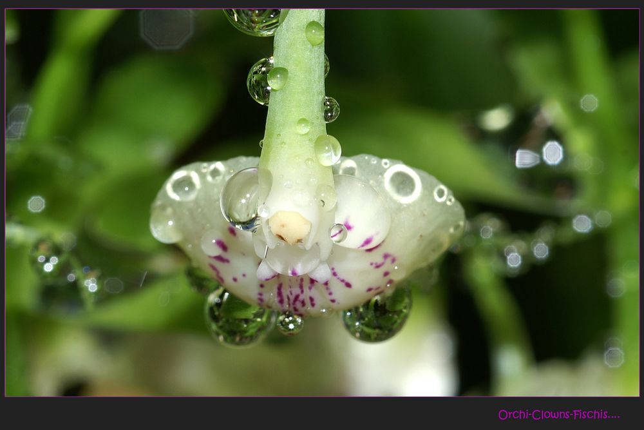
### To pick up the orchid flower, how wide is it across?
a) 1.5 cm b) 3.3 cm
a)

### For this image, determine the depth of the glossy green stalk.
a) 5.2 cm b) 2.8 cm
a)

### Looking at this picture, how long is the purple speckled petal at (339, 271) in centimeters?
1.6 cm

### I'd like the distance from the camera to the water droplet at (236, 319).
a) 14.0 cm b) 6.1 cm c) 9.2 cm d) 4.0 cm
b)

